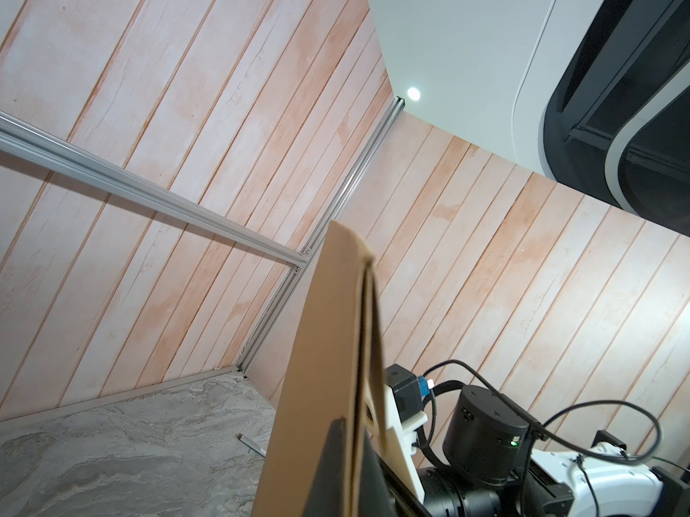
Q1. Can you tell if the surface at (220, 434) is more than 1000 mm away from the camera? Write 1 for yes and 0 for no.
A1. 0

Q2. What's the distance from my viewpoint to the surface at (225, 321) in millimeters? Roughly is fine.
A2. 776

Q3. Which one is more in the foreground, the surface at (248, 426) or the surface at (452, 319)?
A3. surface at (248, 426)

Q4. which of the surface at (367, 57) and the surface at (251, 135) does the camera see from farther away
A4. surface at (367, 57)

Q5. Checking: how far is the surface at (526, 467) from my camera right now in millimeters? Roughly is fine.
A5. 251

